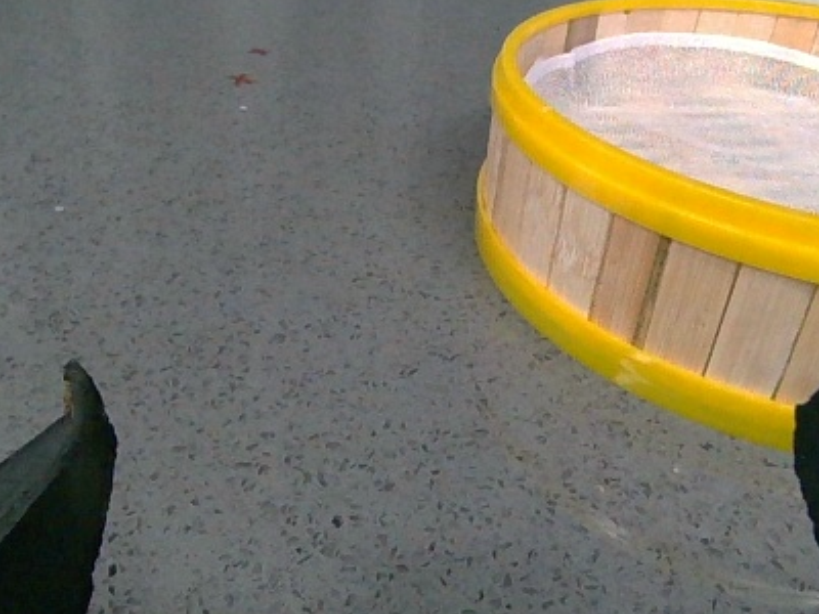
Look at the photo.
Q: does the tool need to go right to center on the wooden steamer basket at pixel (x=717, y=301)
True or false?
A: true
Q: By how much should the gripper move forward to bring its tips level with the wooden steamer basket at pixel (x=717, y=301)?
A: Something like 0.097 m.
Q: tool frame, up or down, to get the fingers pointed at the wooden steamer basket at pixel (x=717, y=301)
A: You'd move down.
